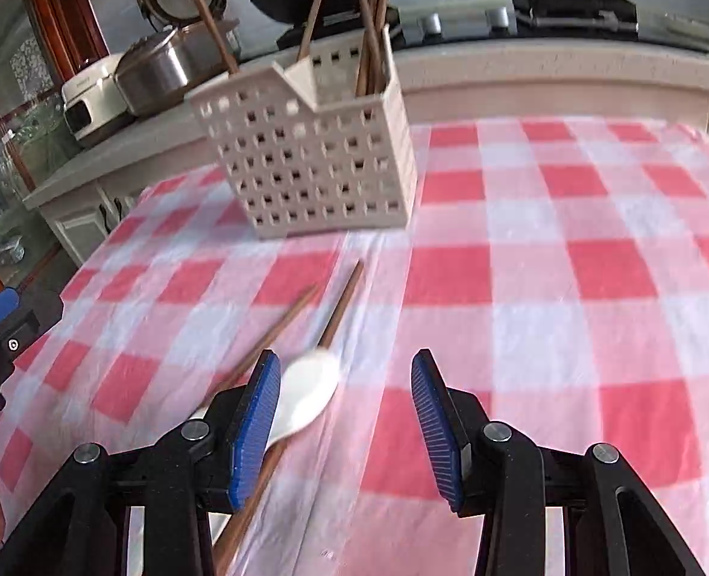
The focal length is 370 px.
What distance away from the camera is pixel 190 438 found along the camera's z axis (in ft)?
0.24

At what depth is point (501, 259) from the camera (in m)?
0.23

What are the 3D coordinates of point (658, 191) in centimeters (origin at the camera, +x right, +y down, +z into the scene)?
(26.7, -8.0, 23.7)

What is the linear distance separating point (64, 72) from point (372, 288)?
144.5 cm

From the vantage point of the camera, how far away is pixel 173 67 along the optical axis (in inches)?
25.56

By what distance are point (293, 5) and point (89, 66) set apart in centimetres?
67.7

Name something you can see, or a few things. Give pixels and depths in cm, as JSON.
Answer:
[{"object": "white spoon", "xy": [309, 394], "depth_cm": 18.1}]

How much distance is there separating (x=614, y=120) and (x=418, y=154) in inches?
10.41

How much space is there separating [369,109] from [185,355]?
212 mm

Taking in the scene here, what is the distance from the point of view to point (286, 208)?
11.66 inches

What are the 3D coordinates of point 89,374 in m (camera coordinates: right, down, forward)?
(-0.229, 0.078, 0.258)

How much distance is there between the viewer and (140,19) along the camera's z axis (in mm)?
857

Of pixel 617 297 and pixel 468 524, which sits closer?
pixel 468 524

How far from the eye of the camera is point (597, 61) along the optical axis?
30.1 centimetres

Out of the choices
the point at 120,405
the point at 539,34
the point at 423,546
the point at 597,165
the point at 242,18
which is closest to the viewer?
the point at 423,546

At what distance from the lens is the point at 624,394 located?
0.14 metres

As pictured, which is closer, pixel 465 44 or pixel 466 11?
pixel 465 44

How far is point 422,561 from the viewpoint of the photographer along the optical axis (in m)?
0.12
